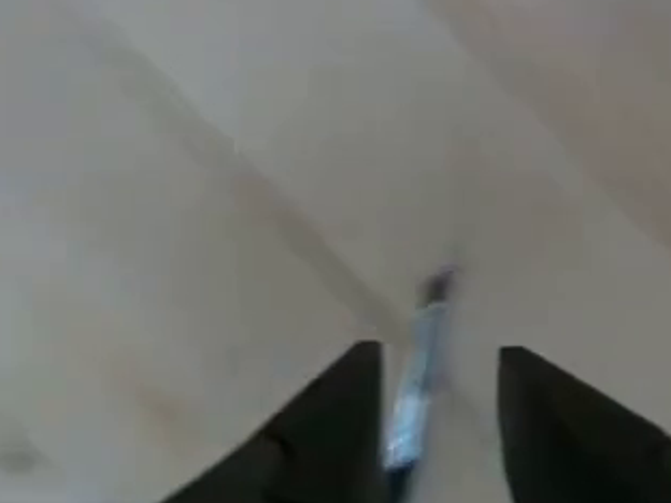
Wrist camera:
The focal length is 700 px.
(1) What's the distance to the thin brush at (422, 347) from the camera position in cm?
Solution: 13.2
(2) What's the distance to point (166, 366) from the camera position in cm?
Solution: 14.1
(3) What's the distance to point (241, 89) from the camera position in cm?
Solution: 12.7
(4) What's the distance to point (44, 177) from the camera position in cm?
Solution: 13.7
(5) What's the distance to point (110, 302) from the camera position in cm?
Solution: 14.0
(6) What's the distance to point (343, 173) from the camera position in cm?
Solution: 12.8
